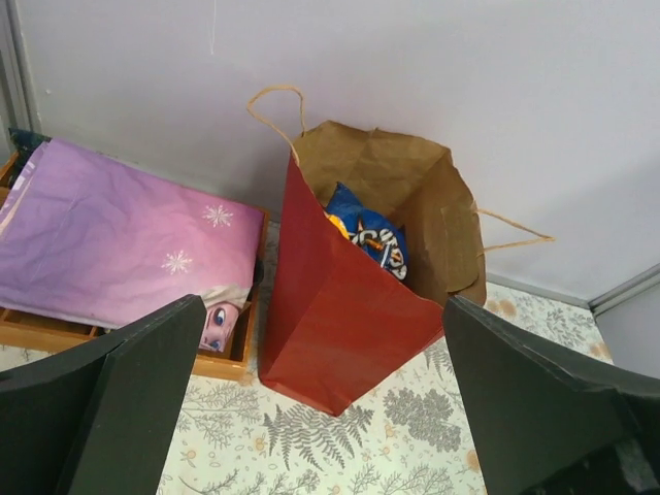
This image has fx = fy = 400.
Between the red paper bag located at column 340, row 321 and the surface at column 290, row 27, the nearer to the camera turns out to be the red paper bag located at column 340, row 321.
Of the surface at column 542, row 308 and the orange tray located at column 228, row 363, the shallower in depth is the orange tray located at column 228, row 363.
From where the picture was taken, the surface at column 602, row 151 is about 615mm away.
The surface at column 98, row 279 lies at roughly 434mm from the camera.
